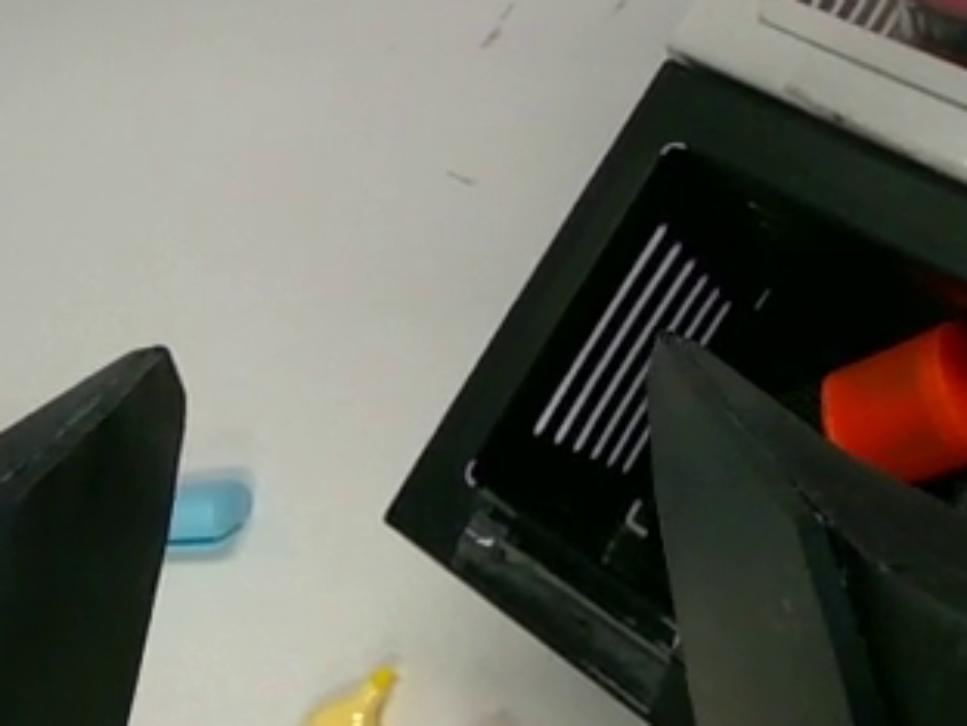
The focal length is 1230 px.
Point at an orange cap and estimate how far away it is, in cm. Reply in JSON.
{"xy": [915, 411], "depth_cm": 23.0}
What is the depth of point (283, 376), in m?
0.41
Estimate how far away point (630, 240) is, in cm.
24.4
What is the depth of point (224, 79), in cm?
46.2
